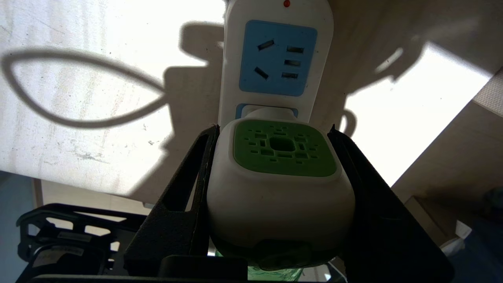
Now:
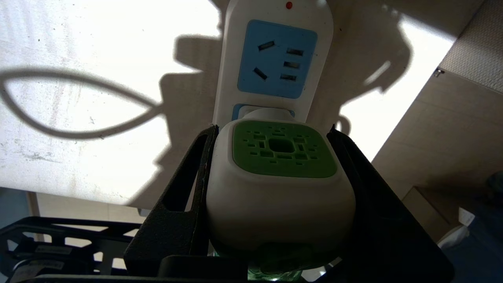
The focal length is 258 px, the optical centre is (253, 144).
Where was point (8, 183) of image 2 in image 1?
[57, 178]
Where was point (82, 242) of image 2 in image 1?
[101, 231]
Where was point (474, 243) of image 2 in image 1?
[470, 256]
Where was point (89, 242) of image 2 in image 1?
[108, 231]
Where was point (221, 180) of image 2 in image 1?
on the gripper
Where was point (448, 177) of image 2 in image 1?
[448, 189]
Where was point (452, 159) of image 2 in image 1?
[453, 172]
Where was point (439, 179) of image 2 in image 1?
[439, 190]
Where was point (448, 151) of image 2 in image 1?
[450, 164]
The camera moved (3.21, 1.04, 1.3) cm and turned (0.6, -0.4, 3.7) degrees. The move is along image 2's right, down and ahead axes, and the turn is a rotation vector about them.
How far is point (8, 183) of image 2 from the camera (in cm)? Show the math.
Match in image 1: (57, 178)
Lens distortion: small
Without the rotation = (57, 178) rotated by (-0.6, 0.4, -3.7) degrees = (62, 193)
Shift in x = 62 − 8 = 54 px
Pixels from centre = 62 − 253 = -191 px
Depth = (focal length × move right − pixels from centre × move ahead) ÷ shift = (258 × 3.21 − (-191) × 1.3) ÷ 54 = (828.18 − (-248.3)) ÷ 54 = 1076.48 ÷ 54 = 19.9 cm
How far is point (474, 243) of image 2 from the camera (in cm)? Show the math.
Match in image 1: (470, 256)
Lens distortion: small
Without the rotation = (470, 256) rotated by (-0.6, 0.4, -3.7) degrees = (481, 245)
Shift in x = 481 − 474 = 7 px, too small to triangulate
Depth ≈ 81.6 cm
